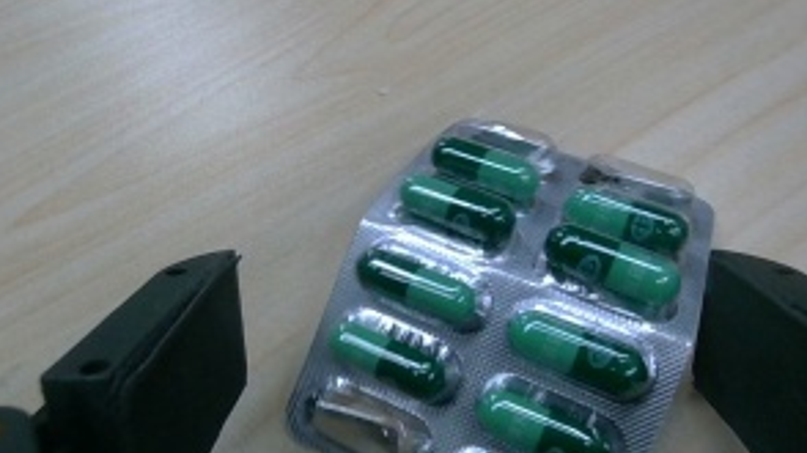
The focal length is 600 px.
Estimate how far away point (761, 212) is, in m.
0.126
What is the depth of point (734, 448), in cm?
10.3
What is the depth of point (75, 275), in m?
0.130
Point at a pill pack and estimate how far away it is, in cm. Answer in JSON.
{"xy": [500, 350], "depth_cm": 10.3}
